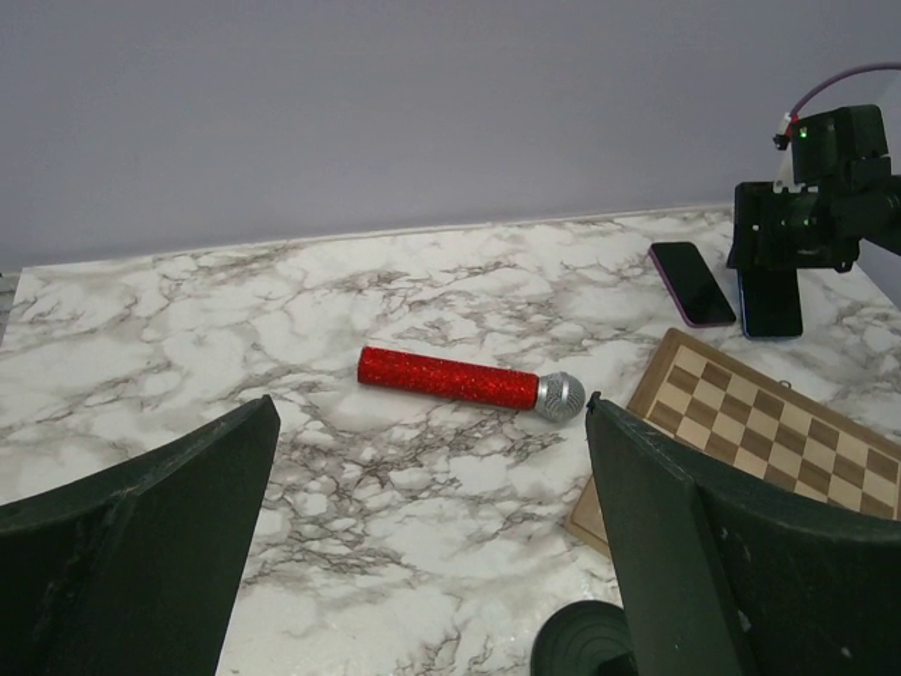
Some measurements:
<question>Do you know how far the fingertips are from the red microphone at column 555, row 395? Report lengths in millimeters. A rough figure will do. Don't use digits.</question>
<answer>four hundred sixteen millimetres</answer>
